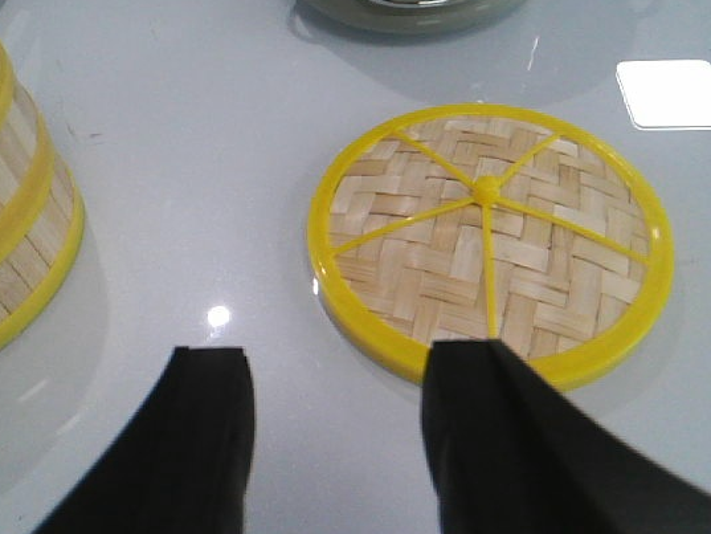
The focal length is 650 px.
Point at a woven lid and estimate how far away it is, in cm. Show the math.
Pixel: (466, 221)
Opposite edges: (309, 234), (672, 254)
Span in the image = sqrt((672 - 309)^2 + (254 - 234)^2) = 364 px
Physical span ≈ 21.2 cm
Distance from the camera = focal length * physical span / span in the image = 650 * 21.2 / 364 = 37.9 cm
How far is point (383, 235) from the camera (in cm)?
39.1
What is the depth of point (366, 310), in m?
0.369
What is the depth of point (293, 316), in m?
0.395
